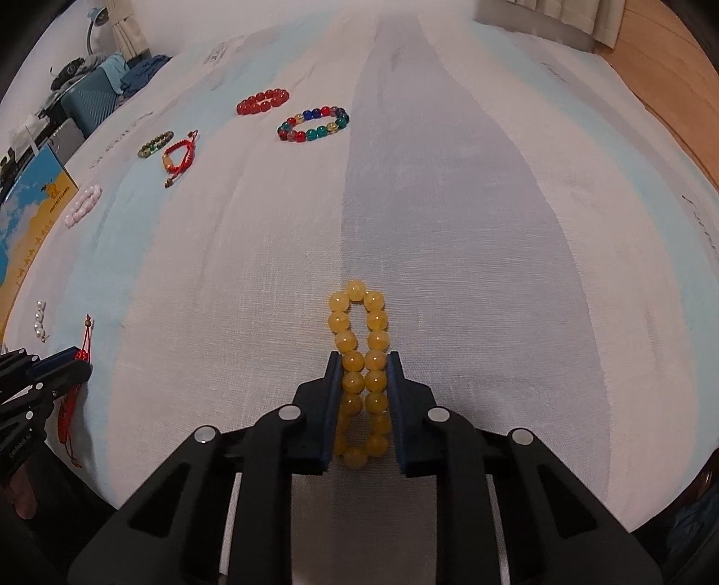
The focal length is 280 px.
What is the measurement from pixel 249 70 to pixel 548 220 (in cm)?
62.1

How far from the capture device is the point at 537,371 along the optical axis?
11.5cm

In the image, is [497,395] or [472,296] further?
[472,296]

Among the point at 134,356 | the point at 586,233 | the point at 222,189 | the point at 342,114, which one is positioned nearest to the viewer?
the point at 134,356

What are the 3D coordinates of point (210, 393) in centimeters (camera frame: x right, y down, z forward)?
(-7.8, 5.0, 11.7)

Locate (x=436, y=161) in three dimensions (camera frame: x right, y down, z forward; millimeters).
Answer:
(52, -99, 188)

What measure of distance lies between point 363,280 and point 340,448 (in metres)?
0.082

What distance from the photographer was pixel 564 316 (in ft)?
0.419

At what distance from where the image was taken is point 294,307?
0.137 meters

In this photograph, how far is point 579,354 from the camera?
0.117 meters

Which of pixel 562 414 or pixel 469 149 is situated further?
pixel 469 149

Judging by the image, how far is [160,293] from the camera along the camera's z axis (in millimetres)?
144

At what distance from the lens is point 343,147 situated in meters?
0.200

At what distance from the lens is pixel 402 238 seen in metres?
0.154

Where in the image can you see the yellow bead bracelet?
[359,341]

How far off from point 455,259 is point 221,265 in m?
0.137

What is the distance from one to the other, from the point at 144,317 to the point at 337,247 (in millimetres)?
136

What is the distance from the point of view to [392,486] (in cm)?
9.7
